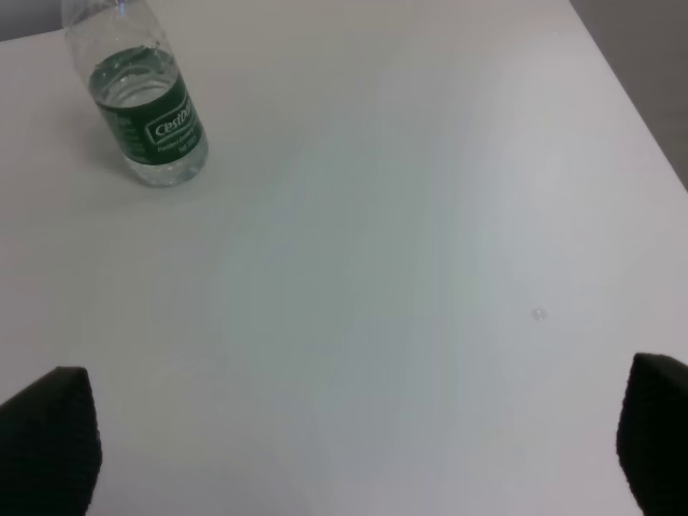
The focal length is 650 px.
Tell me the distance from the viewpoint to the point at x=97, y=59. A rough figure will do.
40 cm
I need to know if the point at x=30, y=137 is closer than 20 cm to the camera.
No
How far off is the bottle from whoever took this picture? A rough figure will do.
42 cm
